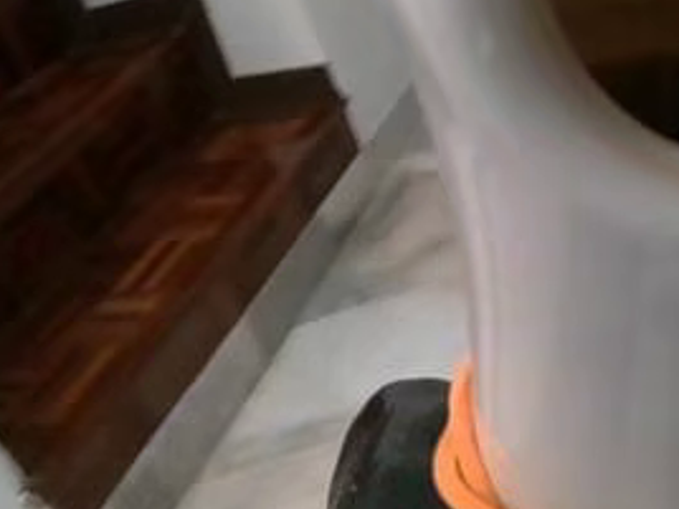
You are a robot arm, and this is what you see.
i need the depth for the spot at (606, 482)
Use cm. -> 5.5 cm.
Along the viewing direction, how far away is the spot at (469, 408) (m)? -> 0.061 m.
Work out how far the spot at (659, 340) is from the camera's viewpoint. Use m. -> 0.059 m.
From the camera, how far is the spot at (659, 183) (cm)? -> 5.7 cm.
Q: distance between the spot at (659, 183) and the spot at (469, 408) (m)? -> 0.017 m.
